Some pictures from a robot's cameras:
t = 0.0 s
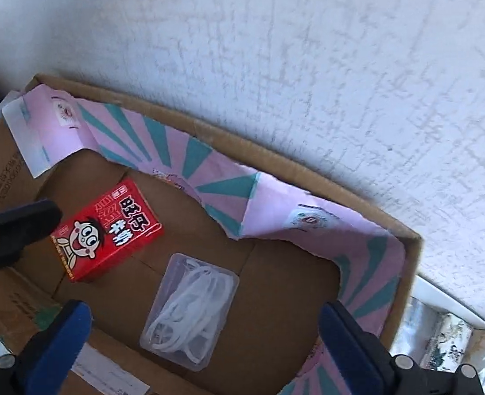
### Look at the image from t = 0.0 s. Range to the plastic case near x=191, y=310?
About 22.9 cm.

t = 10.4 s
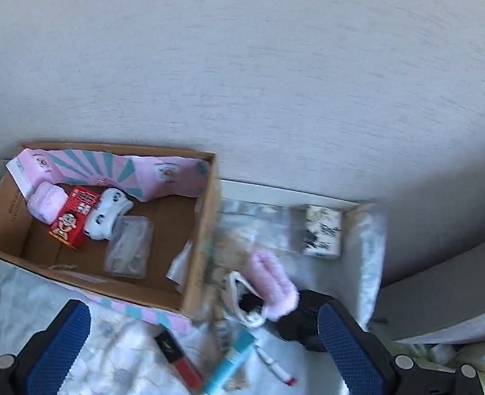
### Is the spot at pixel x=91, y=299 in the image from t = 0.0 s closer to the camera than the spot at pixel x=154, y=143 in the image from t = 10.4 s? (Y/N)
Y.

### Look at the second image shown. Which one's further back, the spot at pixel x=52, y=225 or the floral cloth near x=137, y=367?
The spot at pixel x=52, y=225.

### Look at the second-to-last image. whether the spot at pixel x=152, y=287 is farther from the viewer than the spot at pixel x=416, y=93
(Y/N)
Y.

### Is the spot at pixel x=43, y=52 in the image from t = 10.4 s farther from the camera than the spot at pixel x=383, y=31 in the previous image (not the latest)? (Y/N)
Y.

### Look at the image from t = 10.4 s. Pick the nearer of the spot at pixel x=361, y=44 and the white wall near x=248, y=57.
The spot at pixel x=361, y=44.

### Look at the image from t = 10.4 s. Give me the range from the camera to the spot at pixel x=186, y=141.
About 29.1 cm.

